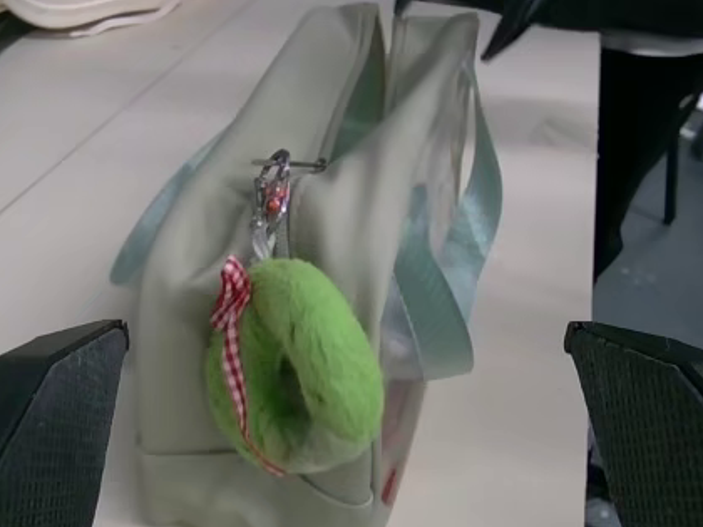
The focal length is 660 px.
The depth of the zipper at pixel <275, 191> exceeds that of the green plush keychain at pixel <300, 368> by three centimetres.
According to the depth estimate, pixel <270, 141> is twenty-three centimetres from the camera.
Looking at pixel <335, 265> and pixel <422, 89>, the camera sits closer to pixel <335, 265>.
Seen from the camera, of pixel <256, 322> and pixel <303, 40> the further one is pixel <303, 40>.
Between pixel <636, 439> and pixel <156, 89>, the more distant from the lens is pixel <156, 89>.
